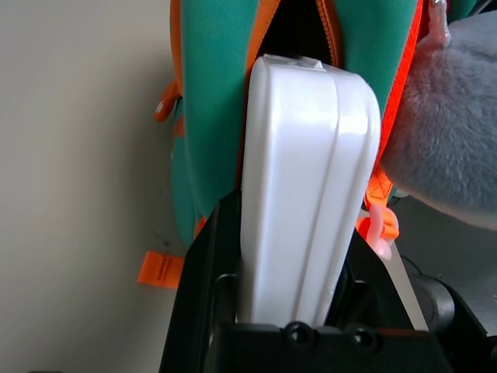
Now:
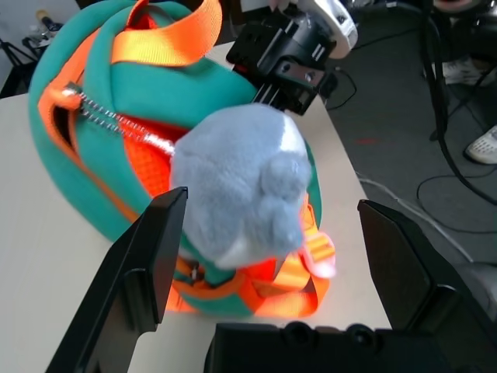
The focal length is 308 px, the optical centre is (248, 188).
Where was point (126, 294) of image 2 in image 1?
on the gripper
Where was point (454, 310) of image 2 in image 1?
on the gripper
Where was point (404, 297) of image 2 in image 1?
on the gripper
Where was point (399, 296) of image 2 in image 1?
on the gripper
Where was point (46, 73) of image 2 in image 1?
out of view
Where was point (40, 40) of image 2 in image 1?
out of view
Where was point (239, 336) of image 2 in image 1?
on the gripper
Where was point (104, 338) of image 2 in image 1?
on the gripper
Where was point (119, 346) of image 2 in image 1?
on the gripper
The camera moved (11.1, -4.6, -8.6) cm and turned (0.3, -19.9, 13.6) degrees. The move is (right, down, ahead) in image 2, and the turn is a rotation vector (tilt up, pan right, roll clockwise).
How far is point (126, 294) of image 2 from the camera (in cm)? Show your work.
Match in image 1: it moves with the camera, so can't triangulate
Depth ≈ 7.7 cm
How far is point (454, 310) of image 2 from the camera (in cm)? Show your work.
Match in image 1: it moves with the camera, so can't triangulate
Depth ≈ 7.5 cm
